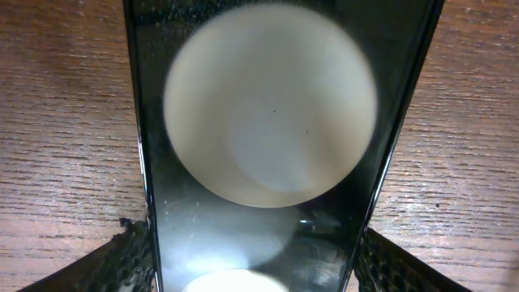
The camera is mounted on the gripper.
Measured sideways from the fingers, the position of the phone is 1 cm right.
